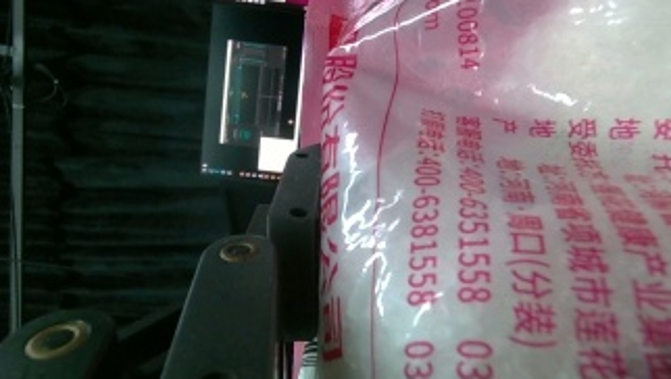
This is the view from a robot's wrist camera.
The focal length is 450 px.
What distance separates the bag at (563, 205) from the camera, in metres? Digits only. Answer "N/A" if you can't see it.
0.078

